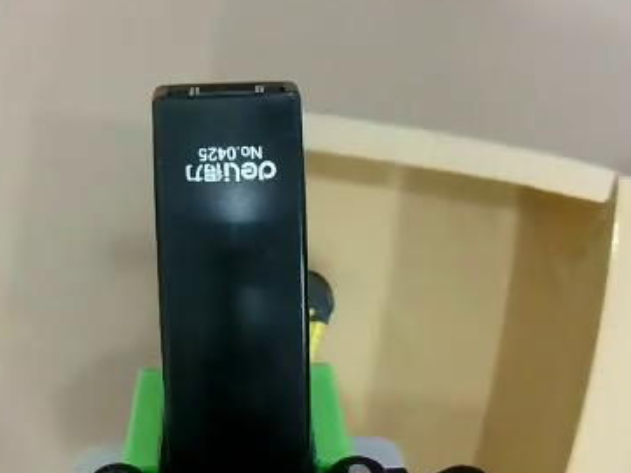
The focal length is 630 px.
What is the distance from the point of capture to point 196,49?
30.5 cm

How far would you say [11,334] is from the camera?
11.41 inches

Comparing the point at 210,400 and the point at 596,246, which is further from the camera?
the point at 596,246

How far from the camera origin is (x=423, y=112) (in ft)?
1.090

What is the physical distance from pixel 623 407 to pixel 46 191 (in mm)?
298

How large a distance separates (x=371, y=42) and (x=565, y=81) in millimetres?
123

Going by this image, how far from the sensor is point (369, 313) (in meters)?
0.329

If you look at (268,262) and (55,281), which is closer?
(268,262)

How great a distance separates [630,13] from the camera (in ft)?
1.189

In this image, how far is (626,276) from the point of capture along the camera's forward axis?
26.7cm

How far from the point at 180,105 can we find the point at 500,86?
276mm

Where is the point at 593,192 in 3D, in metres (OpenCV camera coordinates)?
(0.124, -0.019, 0.263)

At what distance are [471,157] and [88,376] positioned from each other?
209 mm

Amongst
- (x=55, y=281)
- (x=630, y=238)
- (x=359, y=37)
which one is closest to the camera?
(x=630, y=238)

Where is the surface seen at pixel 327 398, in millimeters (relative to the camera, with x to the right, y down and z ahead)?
(3, 34, 130)

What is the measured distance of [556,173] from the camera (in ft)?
0.847

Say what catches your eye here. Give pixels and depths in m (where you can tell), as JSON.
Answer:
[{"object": "box", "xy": [453, 170]}, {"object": "knife", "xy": [320, 302]}, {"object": "stapler", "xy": [228, 302], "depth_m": 0.109}]

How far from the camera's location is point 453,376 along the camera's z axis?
0.342 metres
